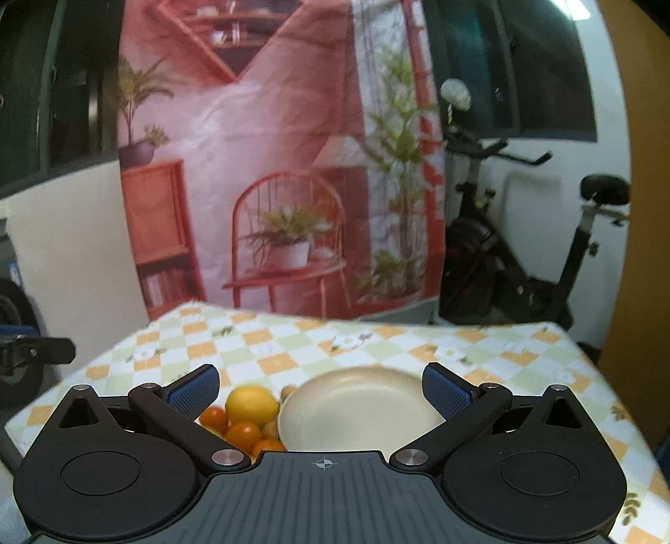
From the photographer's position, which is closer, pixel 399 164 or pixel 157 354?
pixel 157 354

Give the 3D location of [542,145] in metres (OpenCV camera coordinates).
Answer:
(0.996, -0.660, 1.026)

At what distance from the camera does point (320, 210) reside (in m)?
1.07

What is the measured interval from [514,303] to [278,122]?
113.2 cm

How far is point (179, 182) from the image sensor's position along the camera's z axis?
2.777 ft

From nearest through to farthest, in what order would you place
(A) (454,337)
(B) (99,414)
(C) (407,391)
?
(B) (99,414) → (C) (407,391) → (A) (454,337)

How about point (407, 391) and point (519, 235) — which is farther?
point (519, 235)

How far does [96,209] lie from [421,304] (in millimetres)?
1466

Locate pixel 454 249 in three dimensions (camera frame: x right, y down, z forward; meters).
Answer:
(0.622, -0.199, 1.349)

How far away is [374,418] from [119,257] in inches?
46.13

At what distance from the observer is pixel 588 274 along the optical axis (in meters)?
0.96

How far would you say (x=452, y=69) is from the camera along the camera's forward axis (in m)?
1.51

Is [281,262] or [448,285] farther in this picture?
[448,285]

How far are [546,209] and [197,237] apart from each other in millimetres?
1436

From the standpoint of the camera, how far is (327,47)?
2.859ft

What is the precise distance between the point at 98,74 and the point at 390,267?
3.08 meters

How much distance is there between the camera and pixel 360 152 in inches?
41.59

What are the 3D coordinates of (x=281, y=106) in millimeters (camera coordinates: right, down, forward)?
(-130, -611, 893)

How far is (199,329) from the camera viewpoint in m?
0.62

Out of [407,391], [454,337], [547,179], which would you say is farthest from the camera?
[547,179]

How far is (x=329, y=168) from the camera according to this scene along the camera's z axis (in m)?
1.03

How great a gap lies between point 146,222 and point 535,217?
61.98 inches

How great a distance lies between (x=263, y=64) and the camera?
81.8cm
